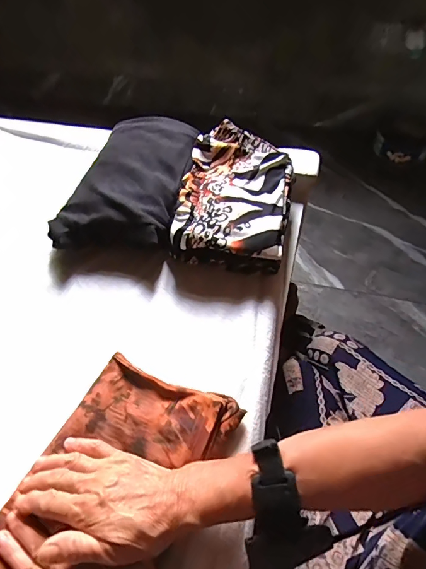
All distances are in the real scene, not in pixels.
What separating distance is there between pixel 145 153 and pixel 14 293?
0.277m

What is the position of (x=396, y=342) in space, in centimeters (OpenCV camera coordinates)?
(51.5, 16.2, 108.3)

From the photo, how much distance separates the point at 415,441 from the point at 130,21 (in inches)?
71.20

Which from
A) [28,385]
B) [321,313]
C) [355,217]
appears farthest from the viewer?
[355,217]

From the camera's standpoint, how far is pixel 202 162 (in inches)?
23.39

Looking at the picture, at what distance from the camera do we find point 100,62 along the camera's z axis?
1714 millimetres

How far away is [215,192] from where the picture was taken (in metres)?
0.542

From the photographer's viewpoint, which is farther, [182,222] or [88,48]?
[88,48]

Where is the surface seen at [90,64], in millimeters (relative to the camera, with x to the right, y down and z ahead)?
(-549, -983, 1722)

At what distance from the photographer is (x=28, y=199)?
625mm

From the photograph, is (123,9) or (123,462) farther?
(123,9)

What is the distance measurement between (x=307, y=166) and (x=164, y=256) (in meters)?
0.386

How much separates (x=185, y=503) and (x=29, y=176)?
58.8cm

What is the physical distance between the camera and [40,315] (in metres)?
0.506

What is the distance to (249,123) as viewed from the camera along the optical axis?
1.874 meters

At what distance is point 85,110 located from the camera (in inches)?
75.18

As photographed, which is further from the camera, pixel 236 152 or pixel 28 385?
pixel 236 152

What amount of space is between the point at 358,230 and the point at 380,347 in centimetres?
49.1

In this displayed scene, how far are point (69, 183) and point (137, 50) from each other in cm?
132.3

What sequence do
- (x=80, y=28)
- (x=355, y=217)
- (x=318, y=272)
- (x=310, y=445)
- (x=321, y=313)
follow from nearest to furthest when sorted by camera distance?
(x=310, y=445), (x=321, y=313), (x=318, y=272), (x=355, y=217), (x=80, y=28)

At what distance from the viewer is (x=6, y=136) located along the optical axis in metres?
0.740

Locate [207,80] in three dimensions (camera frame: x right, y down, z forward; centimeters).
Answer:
(-2.6, -88.9, 167.7)

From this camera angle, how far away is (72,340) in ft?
1.605
